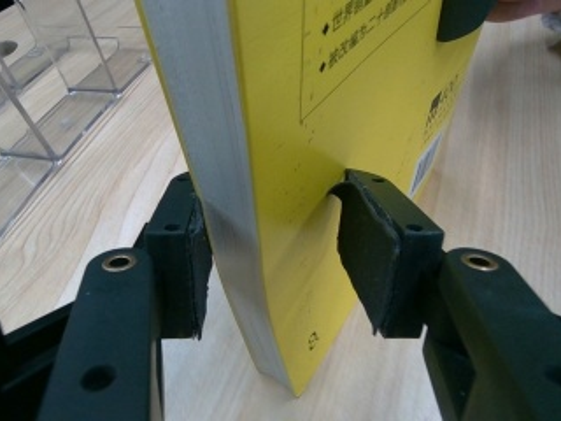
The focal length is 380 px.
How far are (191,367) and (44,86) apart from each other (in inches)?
11.31

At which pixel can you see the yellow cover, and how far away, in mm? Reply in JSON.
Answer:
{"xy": [319, 132], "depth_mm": 81}

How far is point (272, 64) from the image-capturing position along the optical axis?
6.0cm

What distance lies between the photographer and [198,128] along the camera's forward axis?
6.8 centimetres

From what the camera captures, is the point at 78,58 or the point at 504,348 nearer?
the point at 504,348

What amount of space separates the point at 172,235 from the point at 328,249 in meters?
0.05

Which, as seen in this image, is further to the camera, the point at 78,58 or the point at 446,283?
the point at 78,58

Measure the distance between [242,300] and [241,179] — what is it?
4.2 cm

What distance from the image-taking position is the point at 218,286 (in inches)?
7.01

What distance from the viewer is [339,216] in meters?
0.11

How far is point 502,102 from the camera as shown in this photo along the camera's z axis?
0.26m

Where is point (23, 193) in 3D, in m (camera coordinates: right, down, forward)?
(-0.161, -0.010, 0.225)

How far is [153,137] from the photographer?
0.26m

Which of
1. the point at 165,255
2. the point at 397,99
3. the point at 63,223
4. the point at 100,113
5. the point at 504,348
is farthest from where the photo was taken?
the point at 100,113

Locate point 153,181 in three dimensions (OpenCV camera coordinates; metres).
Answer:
(-0.078, -0.018, 0.228)

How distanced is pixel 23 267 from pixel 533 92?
331mm

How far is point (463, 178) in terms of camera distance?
0.708 ft

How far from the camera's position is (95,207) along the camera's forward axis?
0.21m
